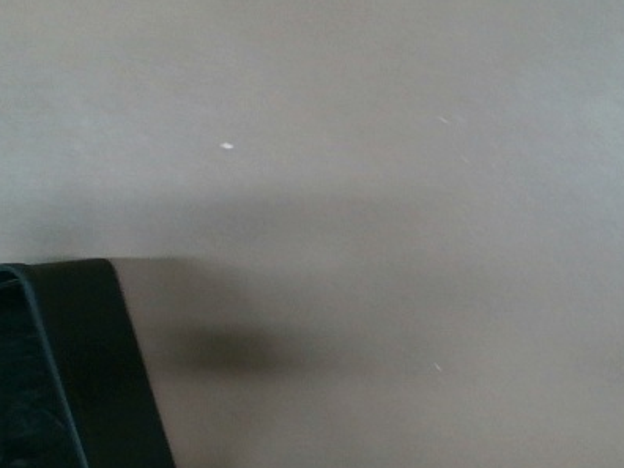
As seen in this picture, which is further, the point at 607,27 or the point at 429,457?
the point at 429,457

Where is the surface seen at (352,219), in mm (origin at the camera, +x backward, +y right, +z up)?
(-390, 26, 8)

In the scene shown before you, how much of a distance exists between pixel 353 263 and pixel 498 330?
100mm

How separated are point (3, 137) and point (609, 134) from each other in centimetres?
39.9

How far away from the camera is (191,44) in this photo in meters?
0.40

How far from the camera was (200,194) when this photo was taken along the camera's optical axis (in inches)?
16.23

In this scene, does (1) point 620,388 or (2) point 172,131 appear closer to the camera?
(1) point 620,388

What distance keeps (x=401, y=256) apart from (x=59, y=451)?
0.29m

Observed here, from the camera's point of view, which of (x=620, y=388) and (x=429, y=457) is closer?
(x=620, y=388)

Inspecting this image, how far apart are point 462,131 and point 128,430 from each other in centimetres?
28.4

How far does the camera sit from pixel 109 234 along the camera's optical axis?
1.414ft

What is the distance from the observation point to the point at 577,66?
35.1 centimetres

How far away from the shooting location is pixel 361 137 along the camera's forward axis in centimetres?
38.4

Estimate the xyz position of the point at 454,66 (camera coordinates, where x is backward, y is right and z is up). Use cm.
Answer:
(-36.7, 8.4, 9.8)

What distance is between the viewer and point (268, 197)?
402mm

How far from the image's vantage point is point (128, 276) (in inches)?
16.98

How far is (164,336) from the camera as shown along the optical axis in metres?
0.43

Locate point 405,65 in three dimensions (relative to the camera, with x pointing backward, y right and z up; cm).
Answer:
(-37.4, 5.6, 10.0)

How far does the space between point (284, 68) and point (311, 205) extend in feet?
0.28

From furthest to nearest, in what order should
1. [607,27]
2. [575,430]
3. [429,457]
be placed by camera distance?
[429,457]
[575,430]
[607,27]

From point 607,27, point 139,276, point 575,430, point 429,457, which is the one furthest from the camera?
point 139,276

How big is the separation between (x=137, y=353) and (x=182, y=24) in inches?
8.75

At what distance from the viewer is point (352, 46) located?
0.38 m
